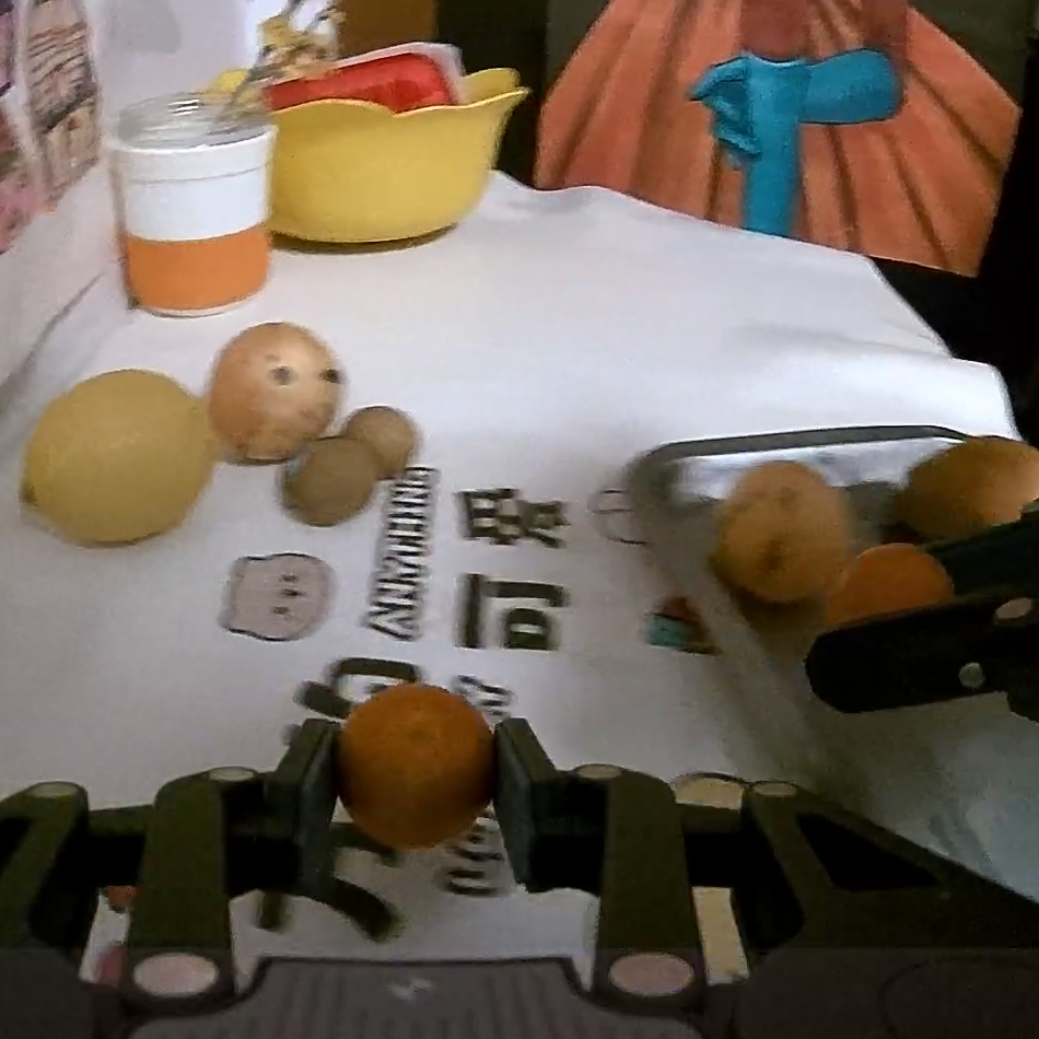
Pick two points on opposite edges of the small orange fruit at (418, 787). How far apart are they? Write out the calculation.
True size ≈ 3.2 cm
Edge pixels: (411, 682), (423, 849)
Apparent size = √((423 − 411)² + (849 − 682)²) = 167 px
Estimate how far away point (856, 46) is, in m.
0.675
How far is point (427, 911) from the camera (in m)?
0.169
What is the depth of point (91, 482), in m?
0.232
